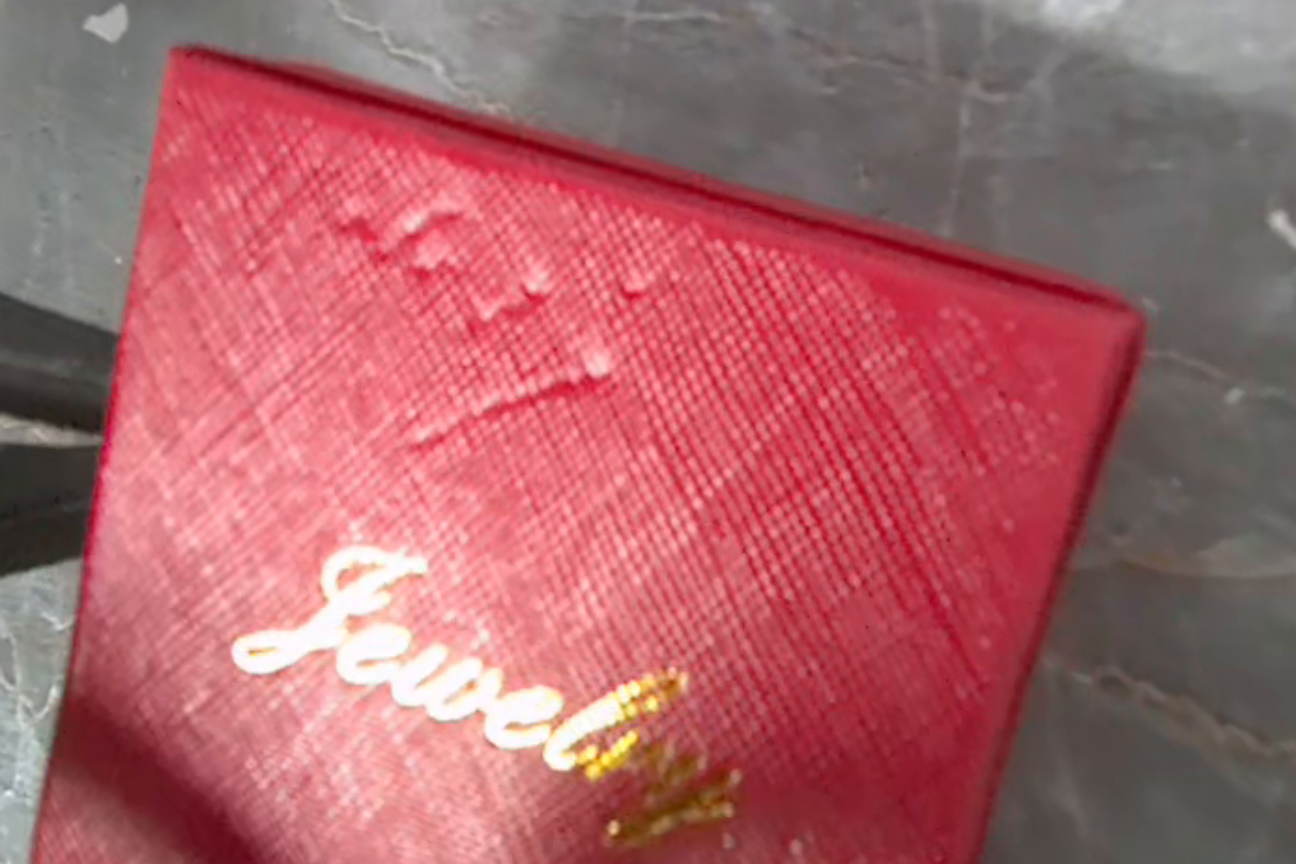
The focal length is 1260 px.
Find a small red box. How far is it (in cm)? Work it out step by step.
Location: (603, 468)
Edges: (81, 610), (977, 856)
Apparent size = sqrt((977 - 81)**2 + (856 - 610)**2) = 929 px
Physical size ~ 8.1 cm
Depth = focal length * physical size / apparent size = 1260 * 8.1 / 929 = 11.0 cm
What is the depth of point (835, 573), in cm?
9.5
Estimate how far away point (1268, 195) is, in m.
0.115
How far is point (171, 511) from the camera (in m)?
0.112
